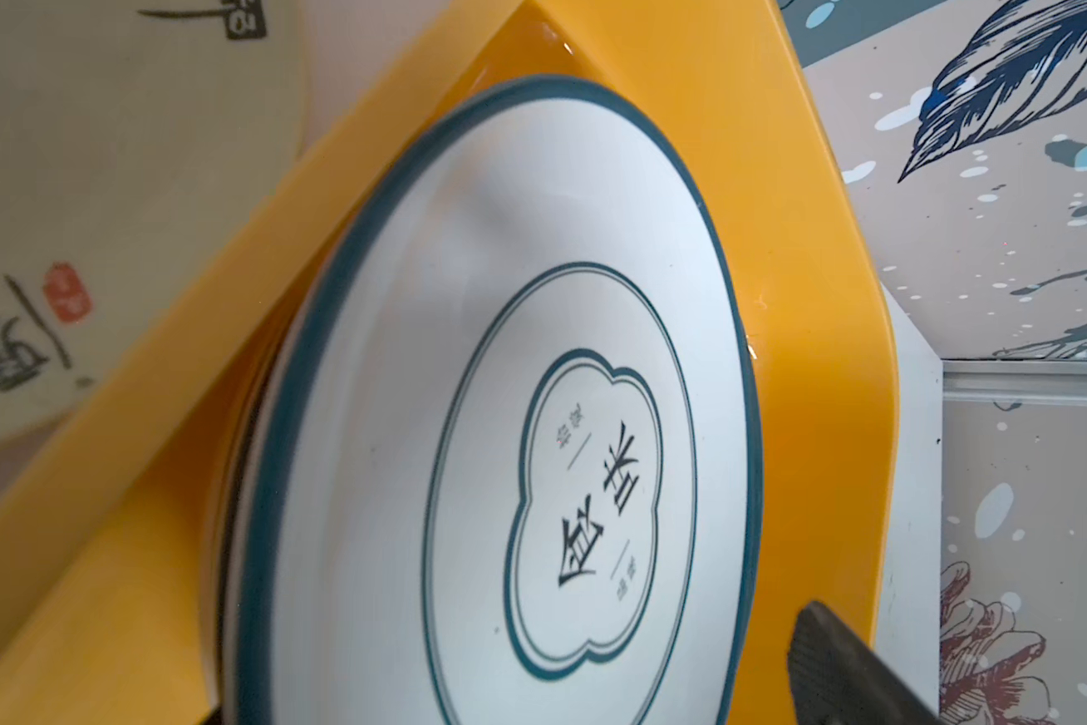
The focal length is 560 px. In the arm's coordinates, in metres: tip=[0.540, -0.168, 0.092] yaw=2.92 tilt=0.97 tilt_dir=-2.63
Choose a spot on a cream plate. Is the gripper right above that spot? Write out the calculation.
Cream plate: at (494, 555)
Where the gripper would land: (460, 594)
Offset right in the picture: about 0.009 m
Offset up in the picture: about 0.005 m
Picture right, in the arm's axes = (cos(yaw), sin(yaw)) = (cos(2.92), sin(2.92)) = (-0.976, 0.220)
Picture up, in the arm's axes = (-sin(yaw), cos(yaw)) = (-0.220, -0.976)
Move = offset right * picture right + offset up * picture up = 0.009 * (-0.976, 0.220) + 0.005 * (-0.220, -0.976) = (-0.010, -0.003) m
New position = tip + move = (0.540, -0.168) + (-0.010, -0.003) = (0.530, -0.171) m
Length of the move = sqrt((-0.010)^2 + (-0.003)^2) = 0.010 m
Lined up (within 0.02 m)? 0.010 < 0.02, so yes
